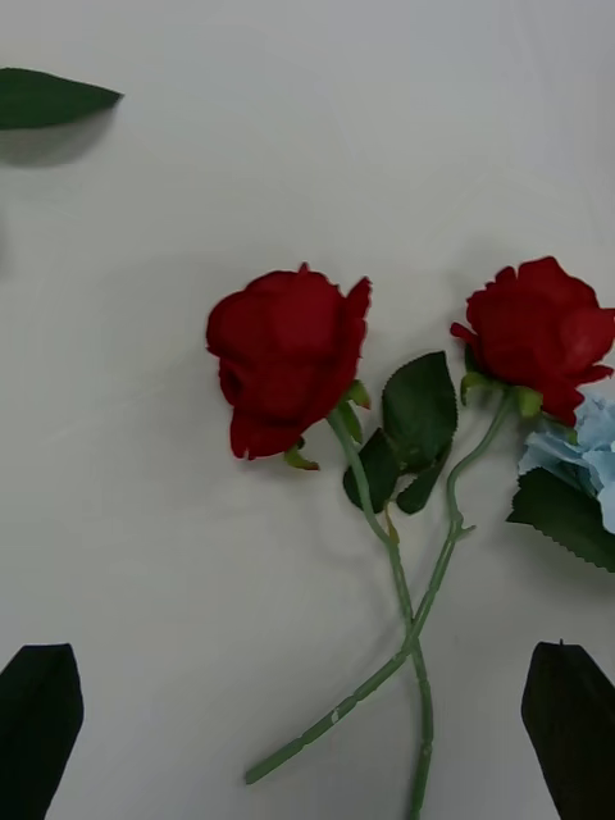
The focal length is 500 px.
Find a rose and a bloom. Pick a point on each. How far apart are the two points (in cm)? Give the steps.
Rose: at (282, 354), depth ≈ 20.7 cm
Bloom: at (592, 463), depth ≈ 25.1 cm
Difference in the image plane ≈ 16.1 cm
Depth difference = 25.1 - 20.7 = 4.4 cm
Straight-line distance = sqrt(difference in the image plane^2 + depth difference^2) = sqrt(16.1^2 + 4.4^2) = 16.7 cm
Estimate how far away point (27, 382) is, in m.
0.237
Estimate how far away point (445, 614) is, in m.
0.277
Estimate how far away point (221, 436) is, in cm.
25.8
